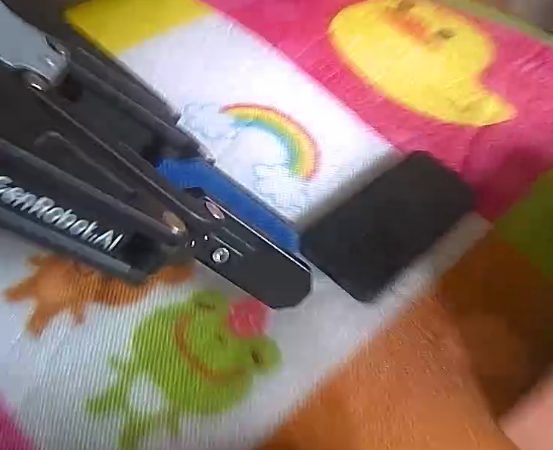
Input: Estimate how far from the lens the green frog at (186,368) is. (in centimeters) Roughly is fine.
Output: 19 centimeters
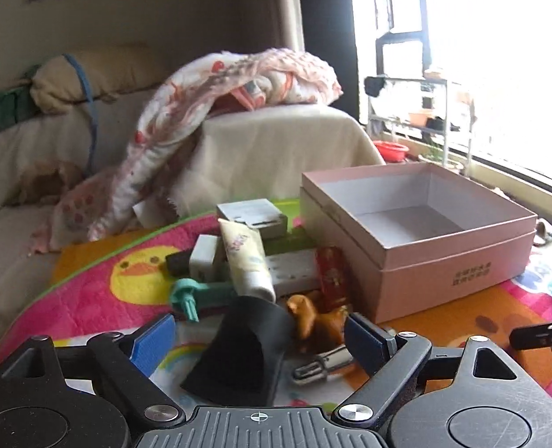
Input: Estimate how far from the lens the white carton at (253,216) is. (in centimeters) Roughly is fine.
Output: 38 centimeters
